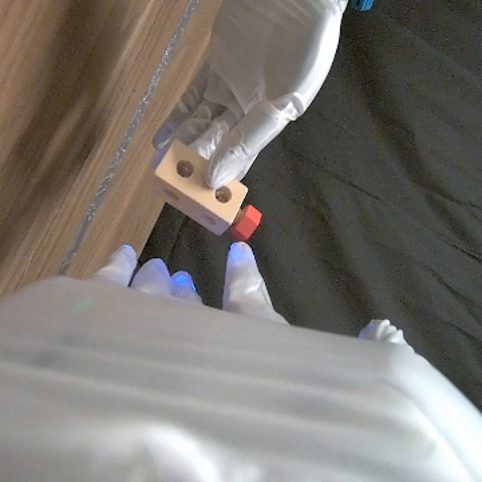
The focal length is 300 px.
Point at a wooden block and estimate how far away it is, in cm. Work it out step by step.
Position in the image: (210, 206)
Edge pixels: (160, 162), (236, 214)
Span in the image = sqrt((236 - 160)^2 + (214 - 162)^2) = 92 px
True span: about 6.1 cm
Distance from the camera = focal length * true span / span in the image = 300 * 6.1 / 92 = 19.9 cm
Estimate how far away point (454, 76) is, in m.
0.707
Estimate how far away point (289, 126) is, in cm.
68.8
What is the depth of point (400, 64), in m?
0.709
